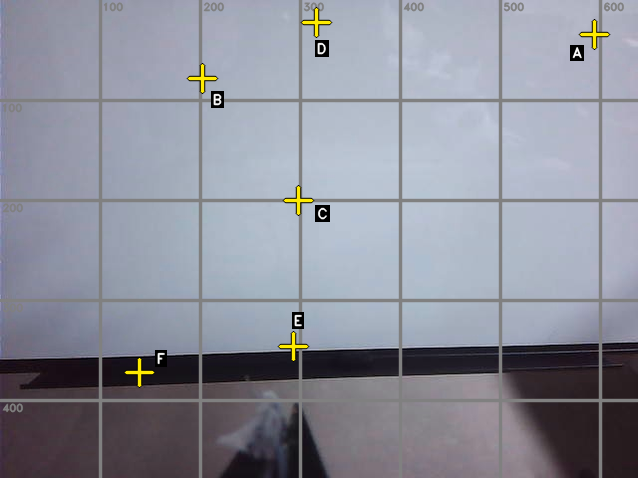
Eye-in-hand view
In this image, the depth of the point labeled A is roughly 37.1 cm.
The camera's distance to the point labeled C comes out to 41.2 cm.
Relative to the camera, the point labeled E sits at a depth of 47.5 cm.
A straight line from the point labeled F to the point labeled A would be 50.9 cm long.
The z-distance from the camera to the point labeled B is 36.5 cm.
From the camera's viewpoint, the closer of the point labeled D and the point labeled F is the point labeled D.
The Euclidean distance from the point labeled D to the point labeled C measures 14.7 cm.
